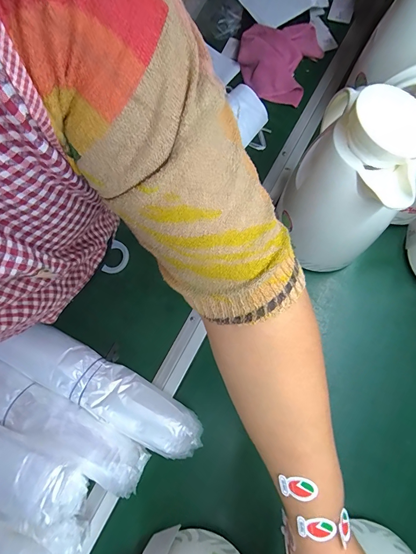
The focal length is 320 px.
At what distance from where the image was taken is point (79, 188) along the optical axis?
24.4 centimetres

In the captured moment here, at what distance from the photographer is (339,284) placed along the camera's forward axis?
1.770 feet

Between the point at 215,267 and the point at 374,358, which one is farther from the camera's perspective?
the point at 374,358

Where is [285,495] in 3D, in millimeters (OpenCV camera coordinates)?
(64, 180, 260)

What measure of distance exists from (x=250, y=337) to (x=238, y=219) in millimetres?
90

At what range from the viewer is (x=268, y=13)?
670 millimetres

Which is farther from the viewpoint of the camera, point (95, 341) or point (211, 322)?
point (95, 341)

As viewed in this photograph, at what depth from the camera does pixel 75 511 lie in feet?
1.420

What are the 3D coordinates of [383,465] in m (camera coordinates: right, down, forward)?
(0.263, 0.283, 0.475)

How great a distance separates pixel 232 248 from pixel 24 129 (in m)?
0.136

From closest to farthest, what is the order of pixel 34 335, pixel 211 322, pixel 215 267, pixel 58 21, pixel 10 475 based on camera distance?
pixel 58 21 < pixel 215 267 < pixel 211 322 < pixel 10 475 < pixel 34 335

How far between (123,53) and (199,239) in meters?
0.106

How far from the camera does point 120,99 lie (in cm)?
15.9

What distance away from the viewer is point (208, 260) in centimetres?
22.0

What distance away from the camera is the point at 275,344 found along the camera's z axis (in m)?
0.236

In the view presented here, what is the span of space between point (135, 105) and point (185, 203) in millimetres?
59

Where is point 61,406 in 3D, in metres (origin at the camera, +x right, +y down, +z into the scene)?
(-0.213, 0.187, 0.459)

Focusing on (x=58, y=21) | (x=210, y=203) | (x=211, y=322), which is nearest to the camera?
(x=58, y=21)

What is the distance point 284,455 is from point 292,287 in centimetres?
13.7

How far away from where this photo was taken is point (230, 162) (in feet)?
0.670

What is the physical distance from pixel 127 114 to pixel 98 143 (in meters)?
0.023

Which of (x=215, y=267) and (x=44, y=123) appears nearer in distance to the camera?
(x=44, y=123)

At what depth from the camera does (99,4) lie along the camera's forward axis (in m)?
0.136
